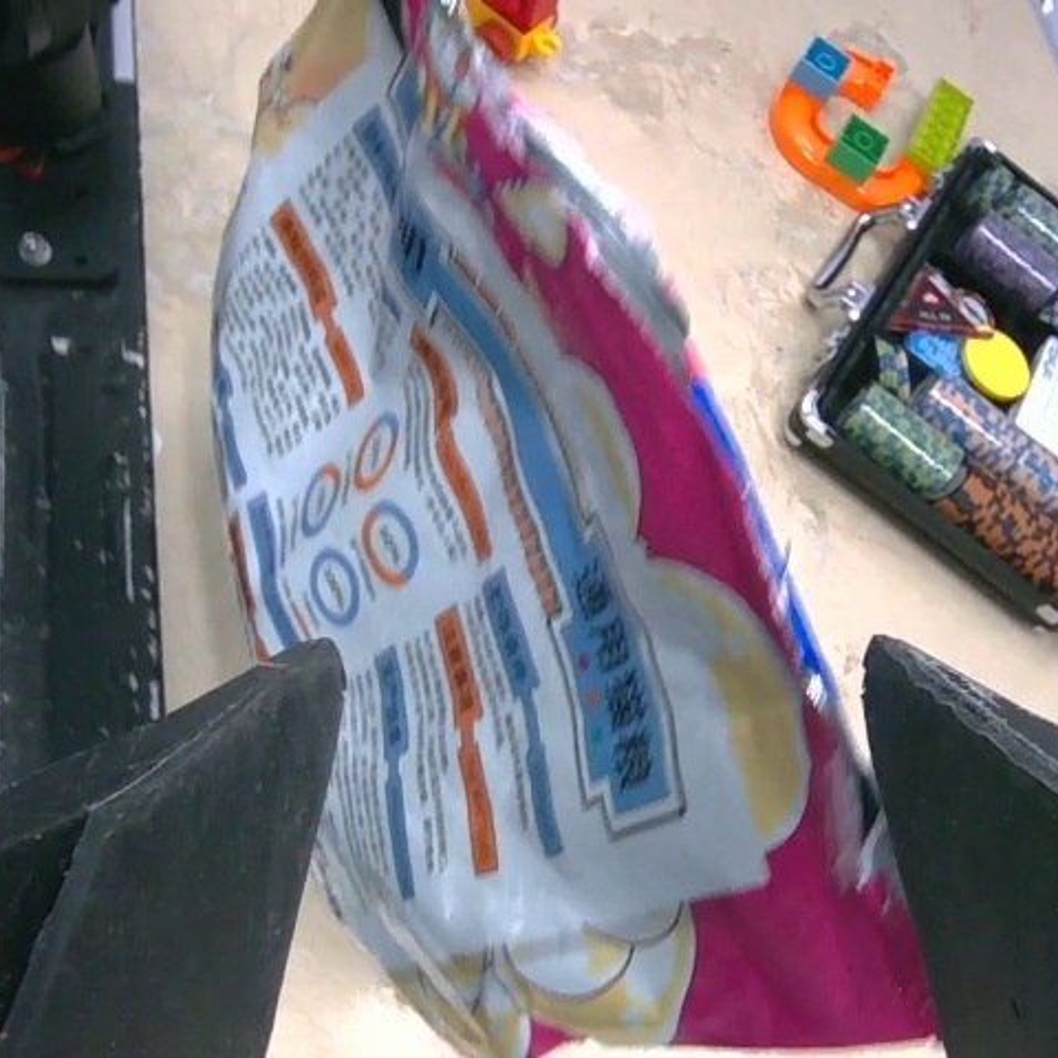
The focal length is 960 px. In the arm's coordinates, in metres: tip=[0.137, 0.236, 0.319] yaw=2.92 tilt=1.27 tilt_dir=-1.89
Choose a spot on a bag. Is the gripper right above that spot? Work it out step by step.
Bag: at (600, 847)
Where the gripper would land: (464, 824)
Offset right in the image ≈ 0.025 m
Offset up in the image ≈ -0.010 m
Image right, in the arm's axes = (cos(yaw), sin(yaw)) = (cos(2.92), sin(2.92)) = (-0.976, 0.220)
Image up, in the arm's axes = (-sin(yaw), cos(yaw)) = (-0.220, -0.976)
Move = offset right · image right + offset up · image up = 0.025 · (-0.976, 0.220) + (-0.010) · (-0.220, -0.976) = (-0.022, 0.015) m
Goal = tip + move = (0.137, 0.236) + (-0.022, 0.015) = (0.115, 0.251) m
Distance to move = √((-0.022)² + 0.015²) = 0.027 m
Lined up (within 0.02 m)? 0.027 ≥ 0.02, so no
